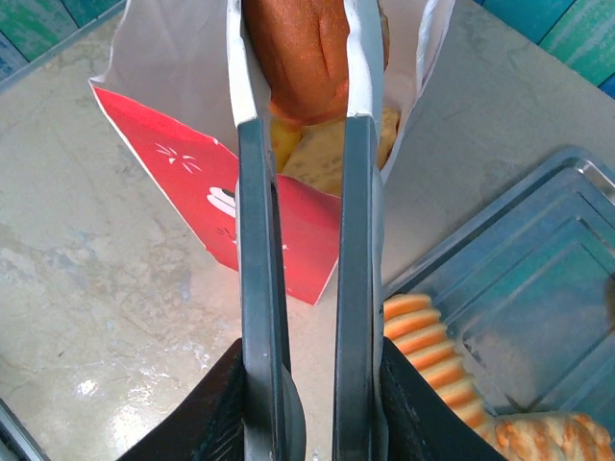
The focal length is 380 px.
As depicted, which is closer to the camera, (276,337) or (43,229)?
(276,337)

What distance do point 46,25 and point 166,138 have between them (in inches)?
19.58

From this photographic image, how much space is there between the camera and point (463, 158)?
1.420 feet

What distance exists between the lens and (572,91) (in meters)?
0.467

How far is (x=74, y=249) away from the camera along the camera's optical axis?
0.384m

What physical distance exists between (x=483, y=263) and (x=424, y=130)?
0.547 ft

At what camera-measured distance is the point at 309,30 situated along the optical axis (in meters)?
0.116

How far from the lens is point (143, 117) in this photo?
13.9 centimetres

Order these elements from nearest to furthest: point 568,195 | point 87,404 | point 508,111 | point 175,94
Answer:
1. point 175,94
2. point 87,404
3. point 568,195
4. point 508,111

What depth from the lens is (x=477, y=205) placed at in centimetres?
41.7

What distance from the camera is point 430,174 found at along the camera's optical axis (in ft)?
1.394

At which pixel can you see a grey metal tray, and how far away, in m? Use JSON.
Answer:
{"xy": [524, 279], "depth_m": 0.393}

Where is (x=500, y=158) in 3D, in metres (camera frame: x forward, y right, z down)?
(0.435, 0.224, -0.081)

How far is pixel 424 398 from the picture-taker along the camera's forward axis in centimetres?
6.6

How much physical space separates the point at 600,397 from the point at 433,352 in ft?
0.627

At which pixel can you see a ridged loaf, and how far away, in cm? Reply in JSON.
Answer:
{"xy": [432, 351], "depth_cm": 31.9}

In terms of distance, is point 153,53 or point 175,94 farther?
point 175,94

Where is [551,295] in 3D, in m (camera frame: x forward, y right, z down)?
(0.390, 0.254, 0.070)

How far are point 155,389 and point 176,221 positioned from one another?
0.165 meters
